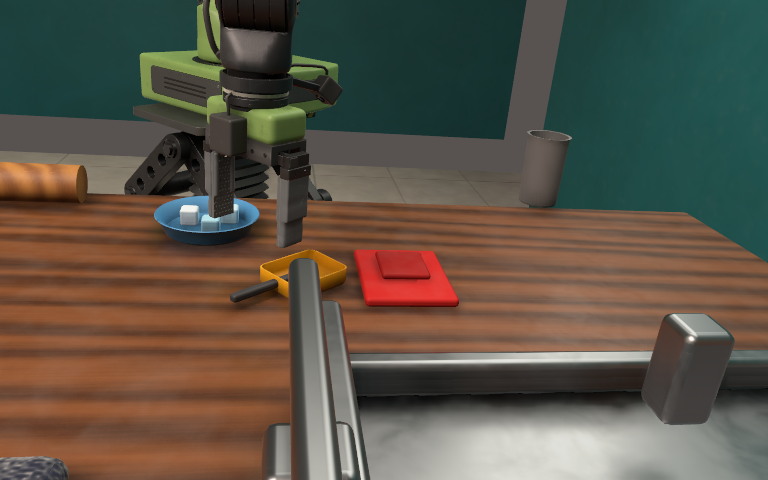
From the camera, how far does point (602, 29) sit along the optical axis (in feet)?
7.77

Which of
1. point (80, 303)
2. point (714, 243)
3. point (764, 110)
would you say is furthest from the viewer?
point (764, 110)

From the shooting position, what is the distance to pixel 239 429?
1.673ft

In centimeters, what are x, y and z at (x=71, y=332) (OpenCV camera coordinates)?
(-30.6, 9.1, 61.7)

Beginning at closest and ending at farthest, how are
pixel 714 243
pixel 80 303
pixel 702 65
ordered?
pixel 80 303 < pixel 714 243 < pixel 702 65

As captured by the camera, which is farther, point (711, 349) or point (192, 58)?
point (192, 58)

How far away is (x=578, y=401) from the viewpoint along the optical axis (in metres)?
0.56

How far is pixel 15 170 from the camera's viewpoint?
0.89 metres

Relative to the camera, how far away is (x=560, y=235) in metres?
0.98

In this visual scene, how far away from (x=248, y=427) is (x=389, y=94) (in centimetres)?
426.8

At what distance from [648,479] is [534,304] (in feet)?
0.98

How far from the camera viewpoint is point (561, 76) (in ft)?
8.88

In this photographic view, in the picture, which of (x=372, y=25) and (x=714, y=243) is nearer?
(x=714, y=243)

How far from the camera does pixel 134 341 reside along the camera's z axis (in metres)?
0.61

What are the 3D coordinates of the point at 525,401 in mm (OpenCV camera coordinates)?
(124, 141, 553)

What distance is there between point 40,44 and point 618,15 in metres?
3.65

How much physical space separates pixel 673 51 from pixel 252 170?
1.43 metres

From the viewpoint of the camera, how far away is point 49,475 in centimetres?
41.1

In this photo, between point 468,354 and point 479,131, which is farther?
point 479,131

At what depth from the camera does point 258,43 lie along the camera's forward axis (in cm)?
57.7

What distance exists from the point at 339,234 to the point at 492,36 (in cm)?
401.0

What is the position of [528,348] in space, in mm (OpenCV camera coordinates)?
(152, 114, 663)

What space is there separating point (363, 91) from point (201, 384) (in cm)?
418.3
